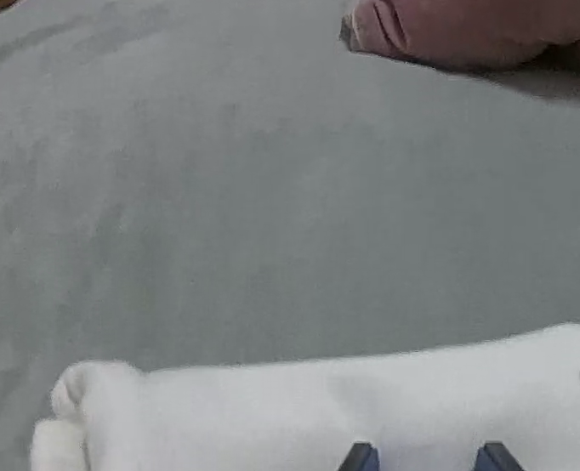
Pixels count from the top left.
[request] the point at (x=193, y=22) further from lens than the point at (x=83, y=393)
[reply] yes
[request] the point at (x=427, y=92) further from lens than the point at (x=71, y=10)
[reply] no
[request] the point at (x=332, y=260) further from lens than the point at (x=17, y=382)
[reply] yes
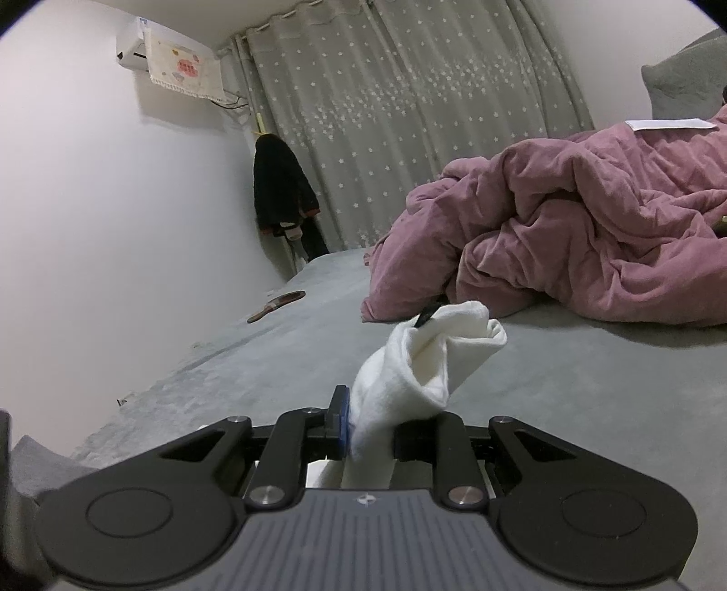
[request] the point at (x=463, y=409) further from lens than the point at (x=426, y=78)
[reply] no
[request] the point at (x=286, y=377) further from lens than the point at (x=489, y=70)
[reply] no
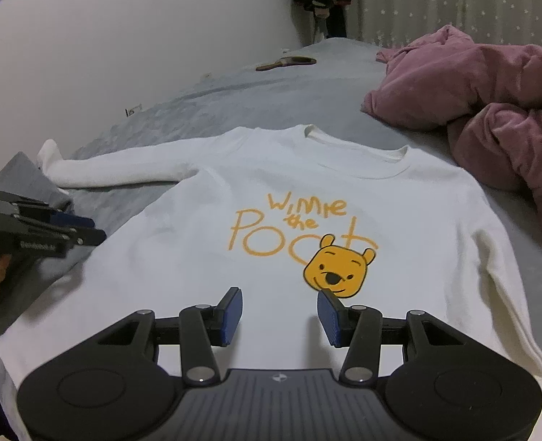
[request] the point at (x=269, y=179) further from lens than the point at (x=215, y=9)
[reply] no
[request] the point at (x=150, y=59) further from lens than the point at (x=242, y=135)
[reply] yes
